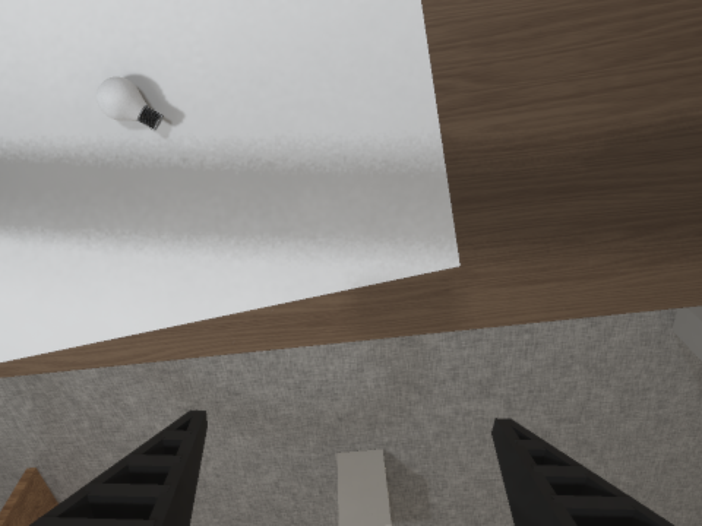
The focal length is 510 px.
[request] Tell me the distance from the viewpoint to the bulb at (126, 103). In centimetres, please. Format: JSON
[reply] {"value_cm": 29.9}
[request] As seen in the photo, which lies farther from the camera: the surface at (221, 139) or the surface at (648, 322)? Format: JSON
[reply] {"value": "surface at (648, 322)"}
[request] How much distance separates the camera from the surface at (528, 73)? In centimetres, please. Format: JSON
[reply] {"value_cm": 32.5}
[request] At what distance from the camera does the surface at (6, 507) appear? In centimetres, please. Format: JSON
[reply] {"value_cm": 164.6}
[request] From the camera's point of view, is the surface at (347, 449) or the surface at (334, 57) farther away? Format: JSON
[reply] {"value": "surface at (347, 449)"}
[request] Give me the depth of the surface at (212, 453). In centimetres, please. Format: JSON
[reply] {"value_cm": 177.8}
